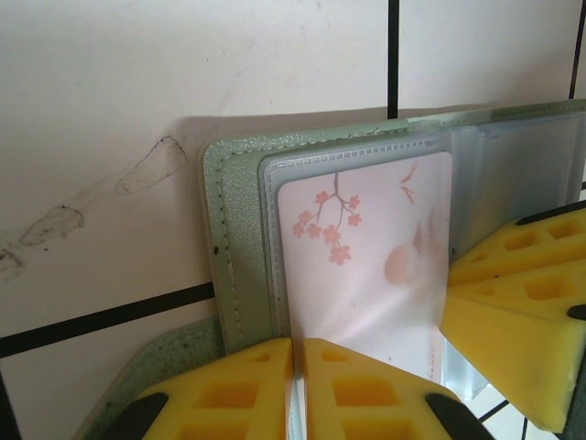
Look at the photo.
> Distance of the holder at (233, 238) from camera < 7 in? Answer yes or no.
Yes.
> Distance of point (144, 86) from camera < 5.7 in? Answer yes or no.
Yes.
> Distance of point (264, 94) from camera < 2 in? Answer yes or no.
No.
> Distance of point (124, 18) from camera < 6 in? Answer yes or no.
Yes.
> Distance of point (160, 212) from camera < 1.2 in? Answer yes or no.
No.
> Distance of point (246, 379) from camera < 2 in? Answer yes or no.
No.
